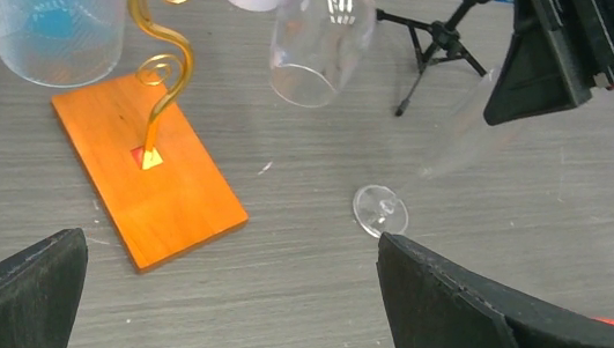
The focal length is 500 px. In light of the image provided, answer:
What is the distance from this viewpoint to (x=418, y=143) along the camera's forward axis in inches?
25.88

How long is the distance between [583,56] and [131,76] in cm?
41.7

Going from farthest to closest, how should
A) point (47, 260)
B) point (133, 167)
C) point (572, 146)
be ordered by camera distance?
1. point (572, 146)
2. point (133, 167)
3. point (47, 260)

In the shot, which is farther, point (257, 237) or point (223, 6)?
point (223, 6)

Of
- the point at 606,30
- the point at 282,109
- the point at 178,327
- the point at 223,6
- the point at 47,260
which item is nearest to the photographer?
the point at 47,260

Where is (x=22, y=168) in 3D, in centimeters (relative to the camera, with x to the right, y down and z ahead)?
(-28.0, -0.6, 45.7)

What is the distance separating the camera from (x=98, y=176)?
460 millimetres

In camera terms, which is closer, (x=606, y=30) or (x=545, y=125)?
(x=606, y=30)

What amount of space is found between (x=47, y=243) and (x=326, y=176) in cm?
46.7

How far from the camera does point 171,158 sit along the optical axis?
49.7 cm

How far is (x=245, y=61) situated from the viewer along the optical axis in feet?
2.08

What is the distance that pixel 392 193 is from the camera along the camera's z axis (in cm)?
59.7

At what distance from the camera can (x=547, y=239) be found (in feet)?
2.11

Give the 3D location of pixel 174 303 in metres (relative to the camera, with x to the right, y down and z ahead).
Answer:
(-0.122, 0.118, 0.442)

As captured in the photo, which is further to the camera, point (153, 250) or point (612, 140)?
point (612, 140)

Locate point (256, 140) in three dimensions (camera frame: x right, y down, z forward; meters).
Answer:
(-0.060, -0.038, 0.572)

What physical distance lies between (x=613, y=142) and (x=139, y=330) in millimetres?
721

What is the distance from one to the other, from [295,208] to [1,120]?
0.32m

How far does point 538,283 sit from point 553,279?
24 millimetres

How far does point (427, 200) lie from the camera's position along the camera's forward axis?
61.1 centimetres

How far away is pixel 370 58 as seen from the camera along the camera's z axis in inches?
28.16

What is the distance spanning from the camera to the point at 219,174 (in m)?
0.51

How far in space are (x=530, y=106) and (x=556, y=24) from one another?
5.6cm
